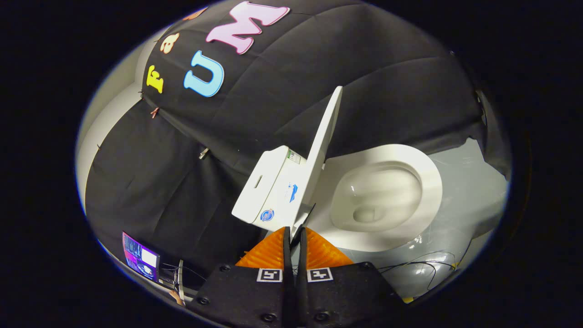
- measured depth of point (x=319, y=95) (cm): 54.6
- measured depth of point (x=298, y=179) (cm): 55.7
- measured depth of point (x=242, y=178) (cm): 135.3
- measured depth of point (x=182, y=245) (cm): 76.0
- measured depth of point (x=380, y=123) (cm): 55.7
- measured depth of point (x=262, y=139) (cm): 90.3
